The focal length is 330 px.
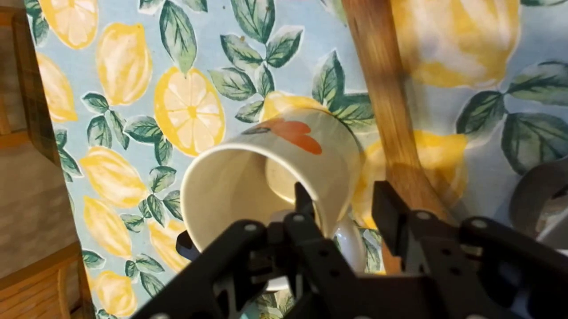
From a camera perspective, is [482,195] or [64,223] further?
[64,223]

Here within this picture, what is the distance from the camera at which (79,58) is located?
0.304 meters

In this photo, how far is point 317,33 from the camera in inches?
8.20

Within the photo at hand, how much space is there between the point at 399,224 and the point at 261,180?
118 millimetres

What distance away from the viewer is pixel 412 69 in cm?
19.4

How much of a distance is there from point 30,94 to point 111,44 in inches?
29.48

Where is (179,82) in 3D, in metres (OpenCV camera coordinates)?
(-0.087, -0.065, 0.265)

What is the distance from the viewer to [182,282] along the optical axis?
91mm

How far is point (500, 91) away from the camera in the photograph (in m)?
0.181

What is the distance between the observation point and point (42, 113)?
2.745 ft

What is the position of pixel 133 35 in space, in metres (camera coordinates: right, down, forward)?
(-0.127, -0.106, 0.271)

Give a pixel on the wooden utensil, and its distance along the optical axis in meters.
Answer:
(384,79), 0.194 meters

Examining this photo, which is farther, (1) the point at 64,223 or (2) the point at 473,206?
(1) the point at 64,223

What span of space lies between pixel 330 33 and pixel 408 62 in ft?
0.166

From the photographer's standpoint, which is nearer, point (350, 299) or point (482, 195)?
point (350, 299)

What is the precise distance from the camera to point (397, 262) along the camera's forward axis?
228mm

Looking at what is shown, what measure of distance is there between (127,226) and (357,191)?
26.6 centimetres

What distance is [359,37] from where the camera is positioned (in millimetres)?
192
